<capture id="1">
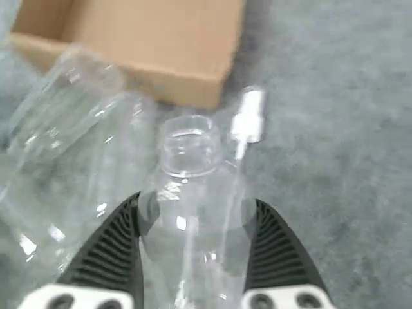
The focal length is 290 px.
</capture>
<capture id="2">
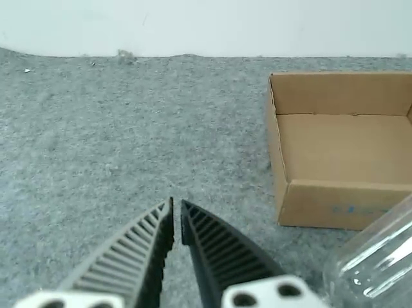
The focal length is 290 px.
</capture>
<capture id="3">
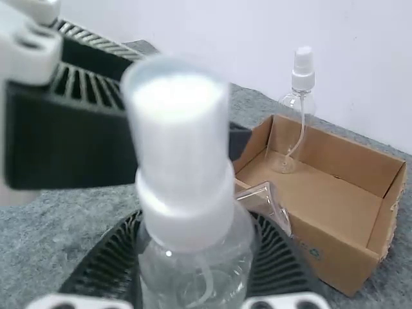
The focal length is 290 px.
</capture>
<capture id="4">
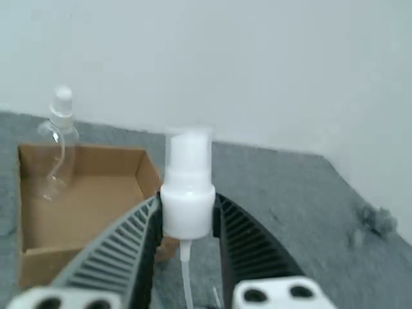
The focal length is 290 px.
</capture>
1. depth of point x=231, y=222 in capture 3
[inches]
The depth is 4.2 inches.
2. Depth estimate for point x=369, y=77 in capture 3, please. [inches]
I'd say 18.8 inches.
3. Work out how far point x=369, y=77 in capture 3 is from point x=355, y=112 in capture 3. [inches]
Looks like 2.5 inches.
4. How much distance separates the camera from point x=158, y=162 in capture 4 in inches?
It's about 23.3 inches away.
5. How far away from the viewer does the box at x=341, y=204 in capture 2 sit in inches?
The box at x=341, y=204 in capture 2 sits about 9.6 inches away.
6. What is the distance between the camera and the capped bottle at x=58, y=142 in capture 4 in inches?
About 14.9 inches.
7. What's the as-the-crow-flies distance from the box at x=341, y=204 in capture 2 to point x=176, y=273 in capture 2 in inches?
About 6.0 inches.
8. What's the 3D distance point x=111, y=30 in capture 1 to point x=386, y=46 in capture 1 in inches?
Just about 10.4 inches.
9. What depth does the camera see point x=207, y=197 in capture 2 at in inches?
Maybe 12.5 inches.
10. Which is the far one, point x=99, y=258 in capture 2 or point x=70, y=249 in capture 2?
Point x=70, y=249 in capture 2, it's more distant.
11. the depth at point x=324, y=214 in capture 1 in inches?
Point x=324, y=214 in capture 1 sits about 9.0 inches away.
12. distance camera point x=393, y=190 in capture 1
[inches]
9.1 inches from the camera.
